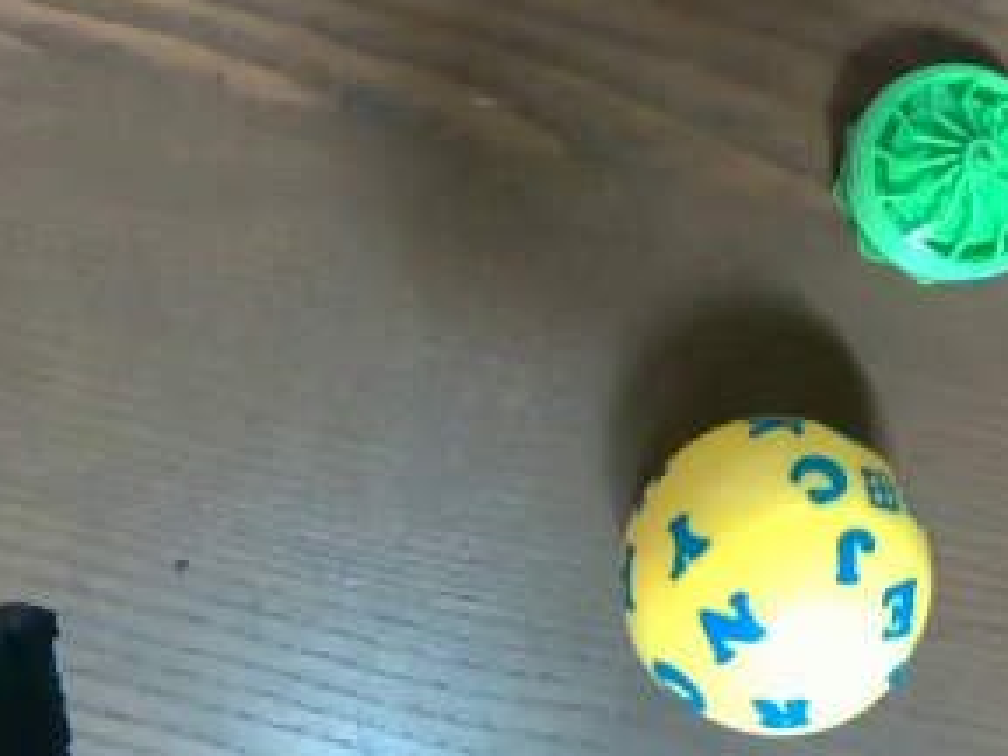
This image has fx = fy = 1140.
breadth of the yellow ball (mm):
61
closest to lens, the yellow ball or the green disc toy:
yellow ball
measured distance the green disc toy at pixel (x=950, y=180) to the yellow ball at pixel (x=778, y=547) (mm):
99
